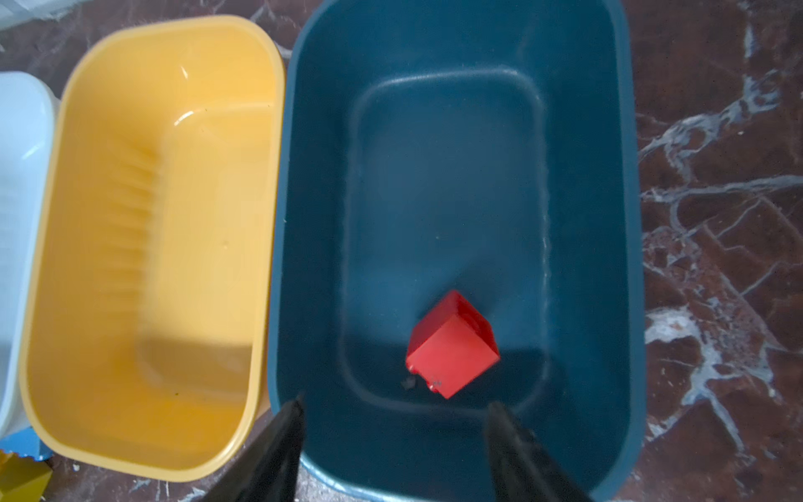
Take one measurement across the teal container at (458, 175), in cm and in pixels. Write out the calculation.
Actual size ≈ 16.5 cm
Edges: (274, 251), (640, 251)
Size in pixels = 640 - 274 = 366 px
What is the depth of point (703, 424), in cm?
16.0
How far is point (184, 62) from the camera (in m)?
0.196
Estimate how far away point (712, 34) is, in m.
0.177
